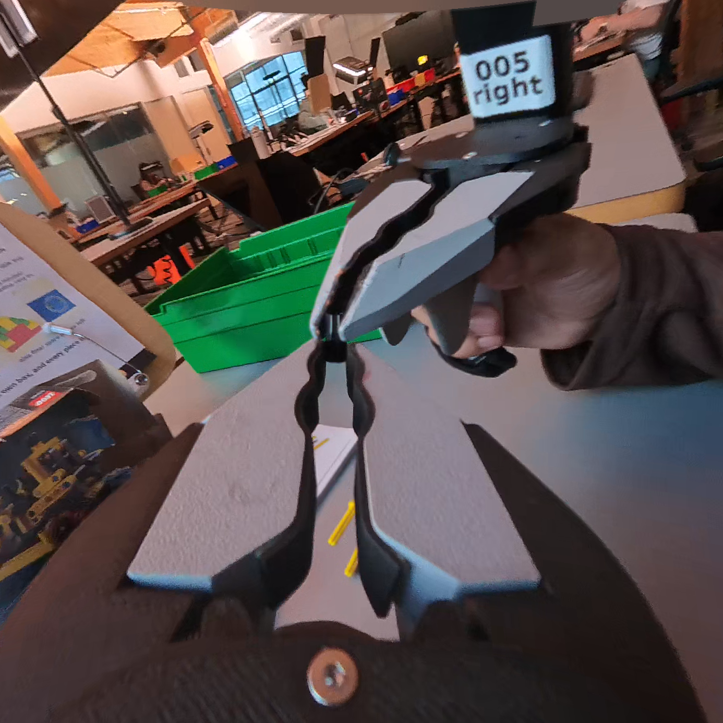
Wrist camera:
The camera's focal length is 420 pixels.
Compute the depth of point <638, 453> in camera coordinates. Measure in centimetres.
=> It's about 23.7 cm away.
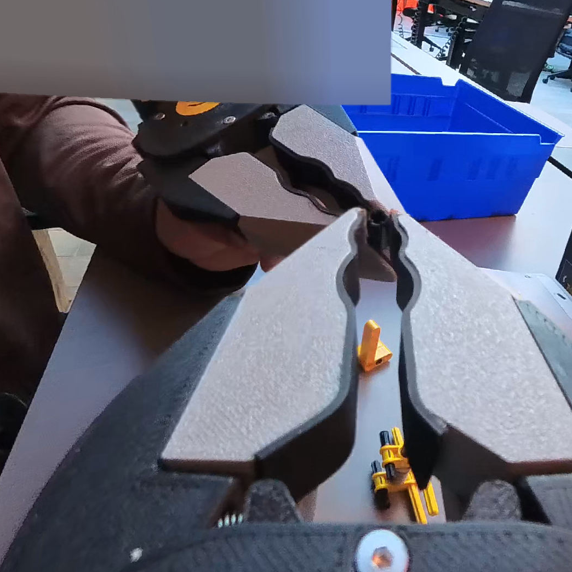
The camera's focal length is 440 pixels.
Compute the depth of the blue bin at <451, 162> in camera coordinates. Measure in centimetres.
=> It's about 39.5 cm away.
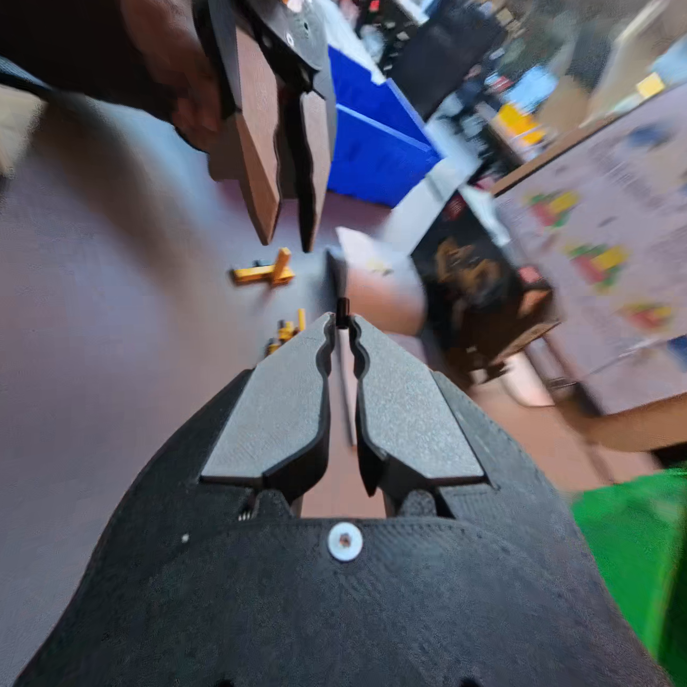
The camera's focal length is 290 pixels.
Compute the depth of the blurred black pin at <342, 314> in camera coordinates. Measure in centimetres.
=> It's about 14.6 cm away.
